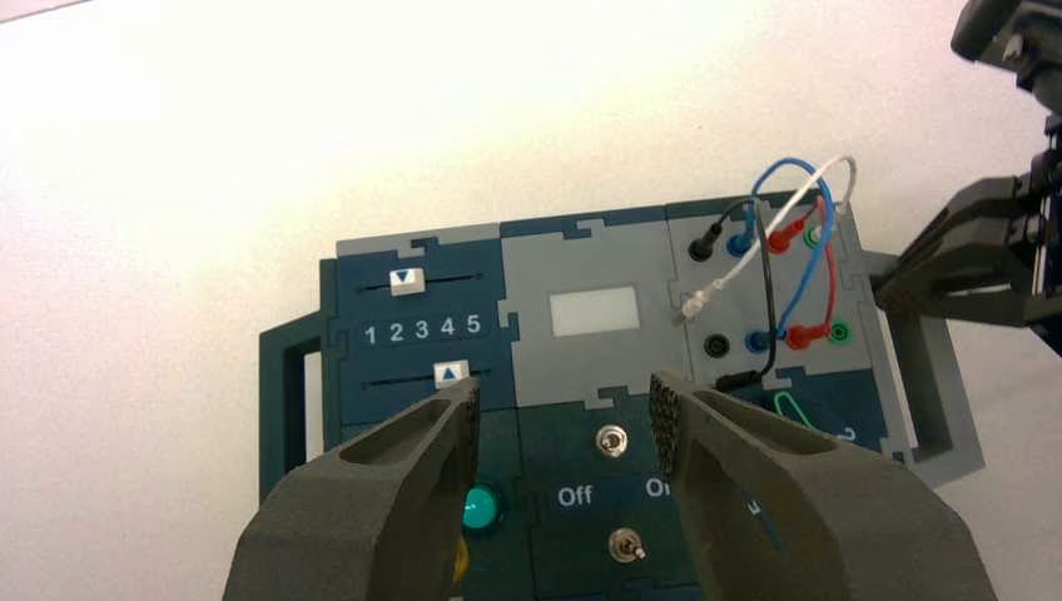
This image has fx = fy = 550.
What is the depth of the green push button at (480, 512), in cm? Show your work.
Real size ≈ 2.2 cm
Edges: (480, 485), (480, 529)
Apparent size = 529 - 485 = 44 px
Depth = focal length · real size / apparent size = 550 · 2.2 / 44 = 27.5 cm
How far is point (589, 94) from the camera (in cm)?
44.8
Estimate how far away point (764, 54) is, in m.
0.450
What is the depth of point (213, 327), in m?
0.415
